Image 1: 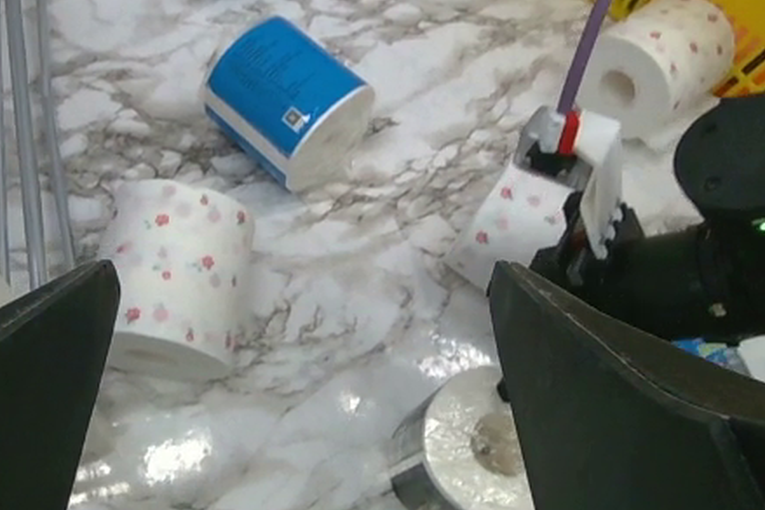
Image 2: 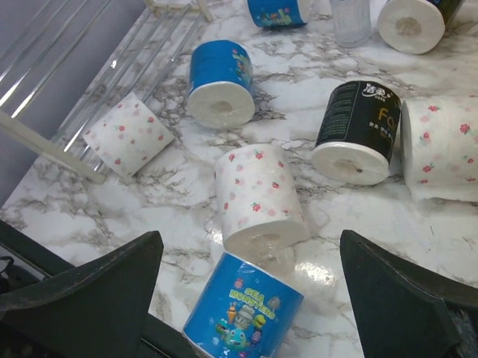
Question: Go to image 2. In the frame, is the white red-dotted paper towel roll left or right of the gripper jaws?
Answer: Right

